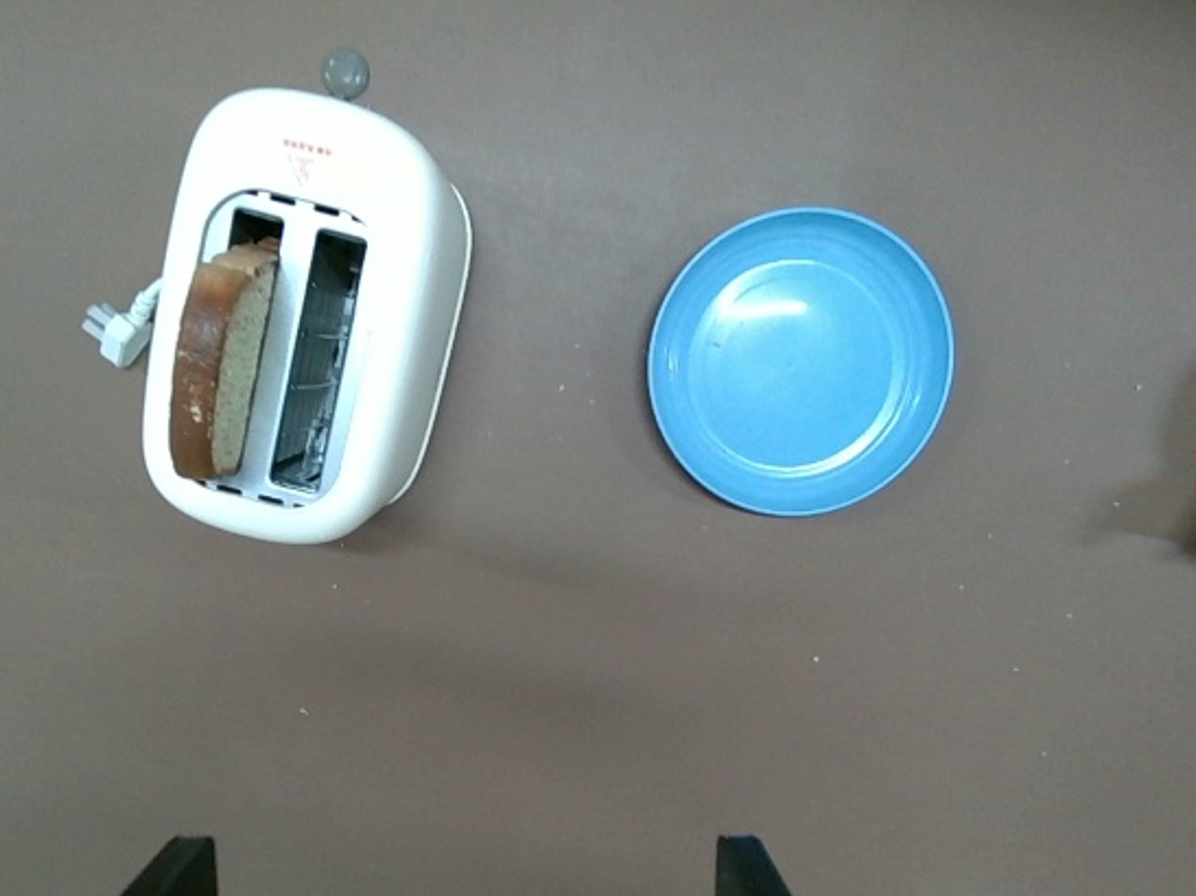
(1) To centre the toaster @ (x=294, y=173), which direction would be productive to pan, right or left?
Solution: left
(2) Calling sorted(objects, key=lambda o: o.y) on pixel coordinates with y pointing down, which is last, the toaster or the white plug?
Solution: the white plug
